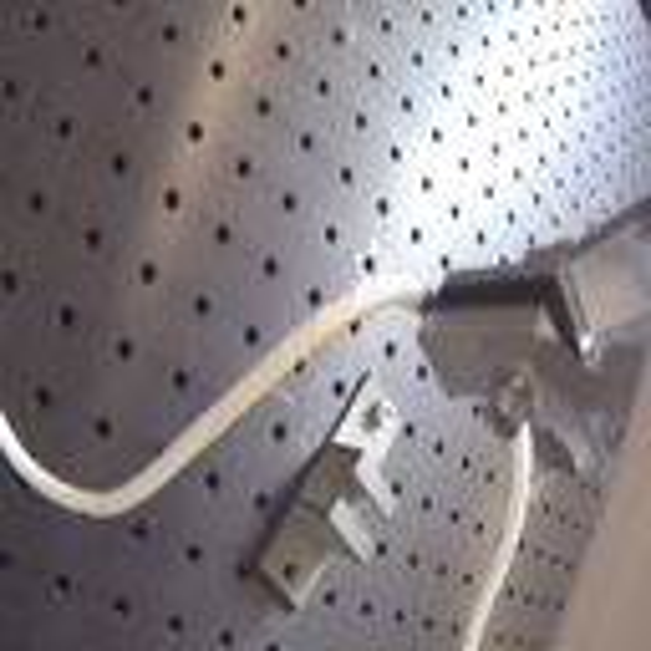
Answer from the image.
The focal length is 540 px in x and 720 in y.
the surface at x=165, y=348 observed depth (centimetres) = 20.3
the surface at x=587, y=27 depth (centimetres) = 40.8
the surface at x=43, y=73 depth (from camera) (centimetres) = 17.4
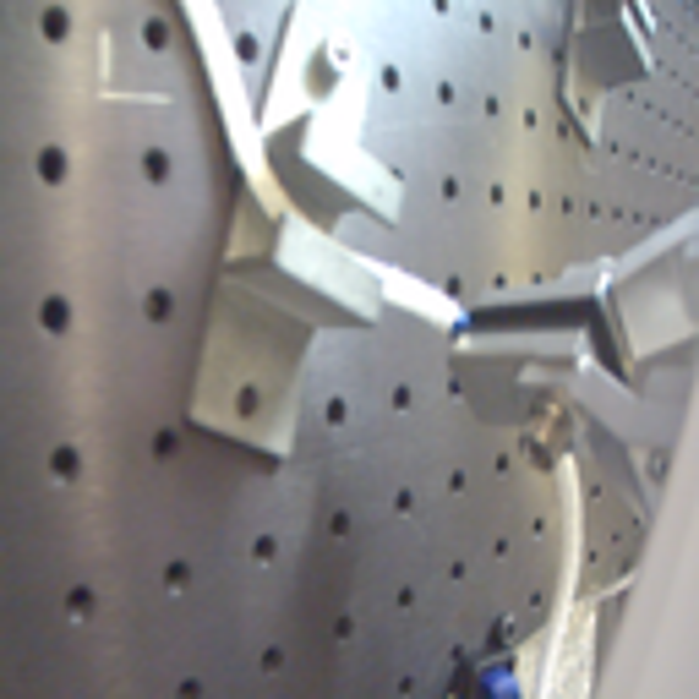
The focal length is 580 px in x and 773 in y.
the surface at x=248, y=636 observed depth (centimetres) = 14.2
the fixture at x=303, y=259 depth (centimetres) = 11.7
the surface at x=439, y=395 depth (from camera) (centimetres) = 18.4
